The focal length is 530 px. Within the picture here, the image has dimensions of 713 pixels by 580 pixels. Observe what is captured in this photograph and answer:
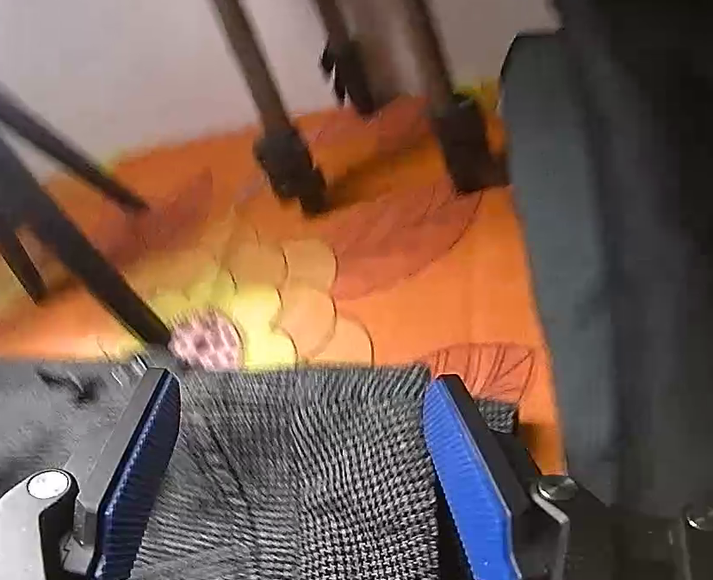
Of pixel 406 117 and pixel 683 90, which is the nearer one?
pixel 683 90

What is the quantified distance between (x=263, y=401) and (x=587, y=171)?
136mm

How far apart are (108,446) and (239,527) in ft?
0.315

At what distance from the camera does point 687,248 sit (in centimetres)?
11.3

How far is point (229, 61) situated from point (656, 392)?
30.6cm

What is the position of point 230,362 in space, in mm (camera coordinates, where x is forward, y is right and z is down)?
(241, -58, 34)

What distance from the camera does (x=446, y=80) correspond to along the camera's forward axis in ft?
0.698

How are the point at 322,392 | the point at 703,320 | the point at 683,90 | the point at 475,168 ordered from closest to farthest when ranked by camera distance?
1. the point at 703,320
2. the point at 683,90
3. the point at 322,392
4. the point at 475,168

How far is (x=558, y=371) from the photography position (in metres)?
0.153

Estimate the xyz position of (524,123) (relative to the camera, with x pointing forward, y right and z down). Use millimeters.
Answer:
(197, 68, -65)

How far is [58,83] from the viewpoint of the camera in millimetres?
330

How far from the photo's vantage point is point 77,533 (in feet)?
0.218

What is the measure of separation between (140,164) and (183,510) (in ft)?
0.928

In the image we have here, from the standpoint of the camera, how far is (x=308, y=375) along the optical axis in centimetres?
18.2

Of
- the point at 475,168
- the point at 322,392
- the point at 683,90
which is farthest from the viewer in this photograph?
the point at 475,168

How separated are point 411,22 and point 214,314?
0.548ft

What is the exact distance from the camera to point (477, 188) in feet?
0.839

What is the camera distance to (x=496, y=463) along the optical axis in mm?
90

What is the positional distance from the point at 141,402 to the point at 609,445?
115mm

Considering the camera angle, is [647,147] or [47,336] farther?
[47,336]

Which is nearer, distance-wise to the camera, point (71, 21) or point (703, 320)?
point (703, 320)

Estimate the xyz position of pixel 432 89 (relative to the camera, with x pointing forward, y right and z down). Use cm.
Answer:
(21.7, 3.4, -8.6)

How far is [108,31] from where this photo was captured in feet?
0.965
